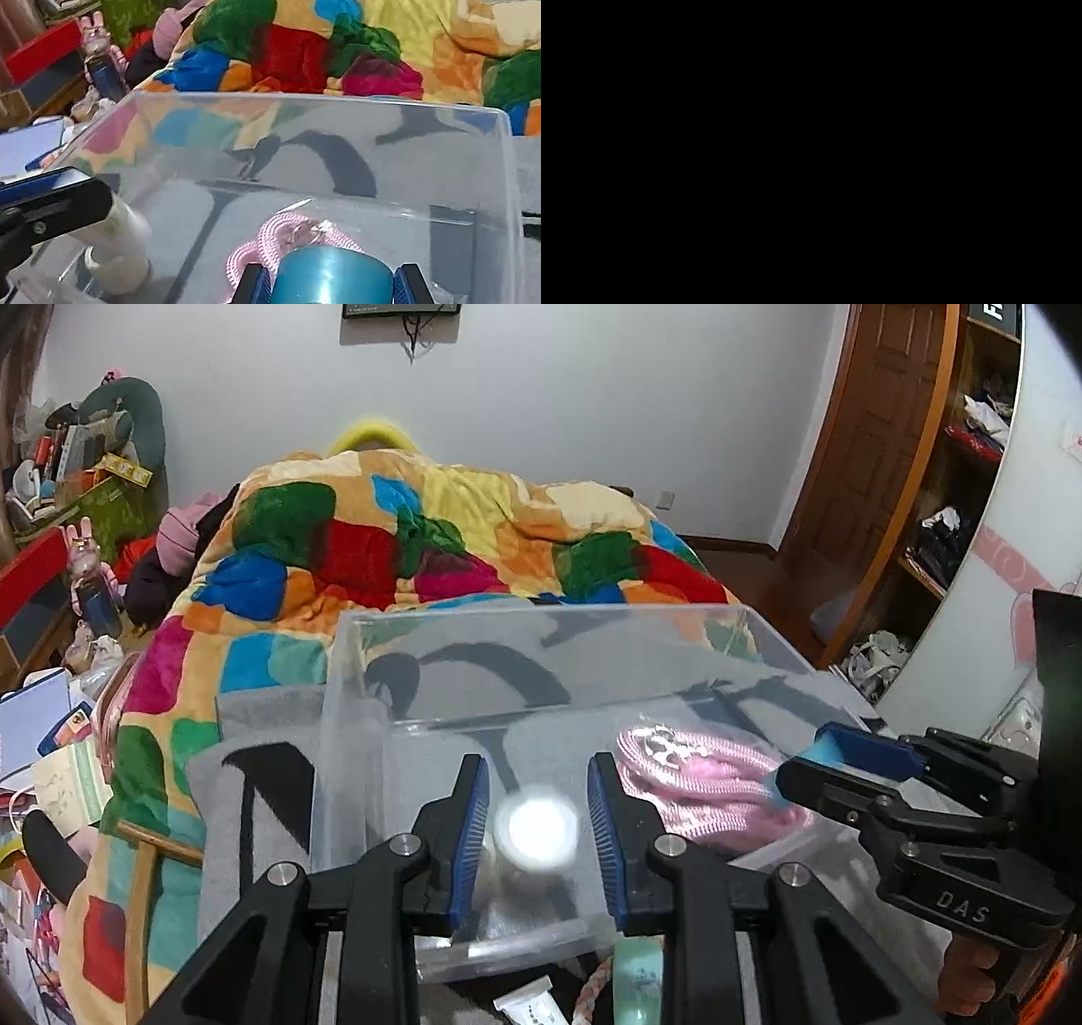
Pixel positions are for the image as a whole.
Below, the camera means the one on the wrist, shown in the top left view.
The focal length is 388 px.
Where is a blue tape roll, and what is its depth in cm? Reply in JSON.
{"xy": [330, 298], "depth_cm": 10.0}
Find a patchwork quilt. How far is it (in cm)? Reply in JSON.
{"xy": [399, 42], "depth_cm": 68.3}
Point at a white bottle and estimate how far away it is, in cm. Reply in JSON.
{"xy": [121, 248], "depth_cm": 19.3}
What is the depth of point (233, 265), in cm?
18.6
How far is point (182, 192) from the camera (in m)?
0.280
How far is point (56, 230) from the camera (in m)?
0.121
